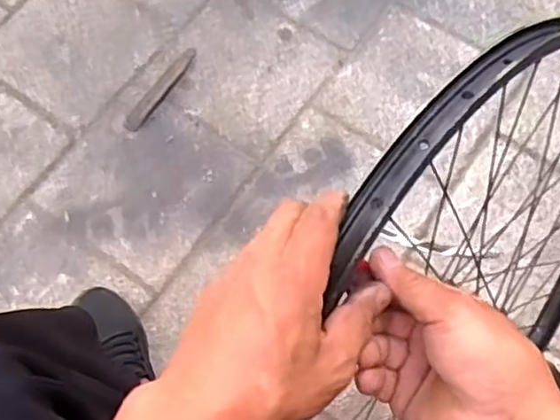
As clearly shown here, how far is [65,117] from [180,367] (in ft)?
2.31

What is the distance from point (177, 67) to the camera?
997mm

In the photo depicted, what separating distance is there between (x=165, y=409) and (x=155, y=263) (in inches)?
22.14

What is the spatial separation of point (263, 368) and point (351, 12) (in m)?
0.85

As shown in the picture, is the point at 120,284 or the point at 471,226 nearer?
the point at 120,284

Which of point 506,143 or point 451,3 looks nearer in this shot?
point 506,143

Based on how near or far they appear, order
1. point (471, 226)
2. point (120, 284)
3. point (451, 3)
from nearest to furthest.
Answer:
point (120, 284) → point (471, 226) → point (451, 3)

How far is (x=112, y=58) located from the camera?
3.264 ft

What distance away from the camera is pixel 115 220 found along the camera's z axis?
89.2cm

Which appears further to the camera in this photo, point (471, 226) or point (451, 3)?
point (451, 3)

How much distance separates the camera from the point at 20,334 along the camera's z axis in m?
0.48

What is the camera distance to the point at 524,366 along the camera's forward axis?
0.36 m

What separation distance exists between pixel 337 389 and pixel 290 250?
7.9 centimetres

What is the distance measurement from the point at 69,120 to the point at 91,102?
0.148 feet

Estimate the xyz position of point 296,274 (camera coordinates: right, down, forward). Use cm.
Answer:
(0.9, 3.4, 33.8)

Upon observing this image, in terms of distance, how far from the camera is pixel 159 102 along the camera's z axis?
970 millimetres

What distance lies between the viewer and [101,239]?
2.877ft

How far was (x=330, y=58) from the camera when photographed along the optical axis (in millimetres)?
1025

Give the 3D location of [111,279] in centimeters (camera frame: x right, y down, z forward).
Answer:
(-22.9, 9.4, 86.0)

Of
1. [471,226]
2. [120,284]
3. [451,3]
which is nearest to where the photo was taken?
[120,284]

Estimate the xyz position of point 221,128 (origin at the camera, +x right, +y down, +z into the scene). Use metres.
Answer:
(-0.088, -0.123, 0.967)

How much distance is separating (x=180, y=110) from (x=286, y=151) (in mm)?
174

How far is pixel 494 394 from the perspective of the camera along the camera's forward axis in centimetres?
36.0
